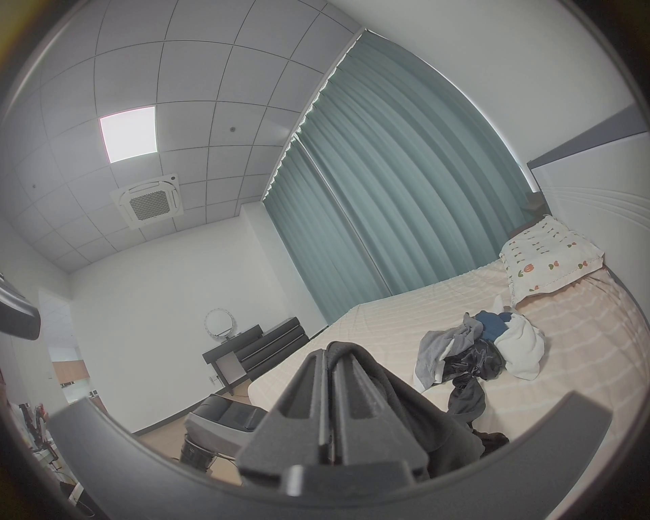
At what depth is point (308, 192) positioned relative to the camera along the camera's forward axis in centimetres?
245.4

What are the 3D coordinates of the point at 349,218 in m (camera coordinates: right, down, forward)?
(0.312, -0.498, 2.105)

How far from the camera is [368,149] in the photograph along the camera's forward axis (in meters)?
1.613

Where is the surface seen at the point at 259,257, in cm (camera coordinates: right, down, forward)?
(-126.5, -5.0, 328.9)

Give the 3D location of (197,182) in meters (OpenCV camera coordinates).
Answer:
(-1.823, -1.114, 2.066)

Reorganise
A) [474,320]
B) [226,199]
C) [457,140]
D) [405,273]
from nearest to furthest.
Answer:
1. [474,320]
2. [457,140]
3. [405,273]
4. [226,199]

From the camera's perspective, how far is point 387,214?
1.742 meters

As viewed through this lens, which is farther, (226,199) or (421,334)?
(226,199)

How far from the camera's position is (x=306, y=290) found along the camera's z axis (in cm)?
329.3

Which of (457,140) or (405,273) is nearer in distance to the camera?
(457,140)

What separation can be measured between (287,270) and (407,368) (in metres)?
2.849

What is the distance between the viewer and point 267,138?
81.84 inches

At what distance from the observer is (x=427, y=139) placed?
120.6cm

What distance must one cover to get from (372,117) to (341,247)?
1.596 meters

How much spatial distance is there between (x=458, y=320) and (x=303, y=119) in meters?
2.741

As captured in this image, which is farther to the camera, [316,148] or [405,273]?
[316,148]

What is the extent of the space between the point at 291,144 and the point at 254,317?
2.957 m

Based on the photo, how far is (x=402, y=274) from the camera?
1.855 meters

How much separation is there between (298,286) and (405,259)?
205.9cm

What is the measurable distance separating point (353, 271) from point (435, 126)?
6.141 feet

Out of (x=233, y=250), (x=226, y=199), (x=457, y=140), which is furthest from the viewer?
(x=233, y=250)

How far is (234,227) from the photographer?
131.87 inches

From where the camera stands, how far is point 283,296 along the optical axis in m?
3.113
